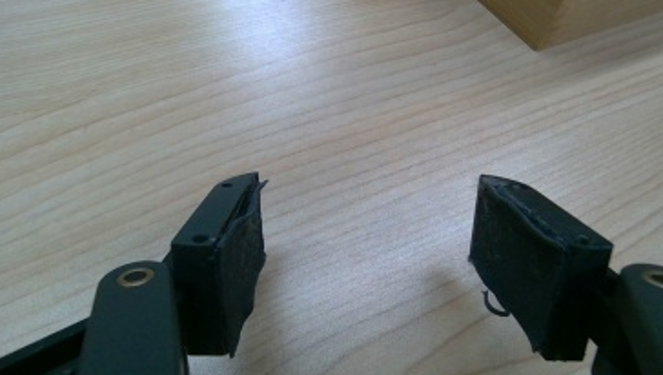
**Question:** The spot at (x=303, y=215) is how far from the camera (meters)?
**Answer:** That's 0.124 m.

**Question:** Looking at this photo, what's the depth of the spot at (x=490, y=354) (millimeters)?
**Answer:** The camera is 102 mm from the spot at (x=490, y=354).

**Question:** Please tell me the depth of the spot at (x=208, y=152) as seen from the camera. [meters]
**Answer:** It's about 0.137 m away.

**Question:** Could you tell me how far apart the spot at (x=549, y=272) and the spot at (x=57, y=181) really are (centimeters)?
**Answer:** Roughly 14.2 cm in a straight line.

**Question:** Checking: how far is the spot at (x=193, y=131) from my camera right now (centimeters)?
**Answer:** Roughly 14.2 cm.

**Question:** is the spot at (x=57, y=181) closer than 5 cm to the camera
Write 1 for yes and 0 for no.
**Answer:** 0

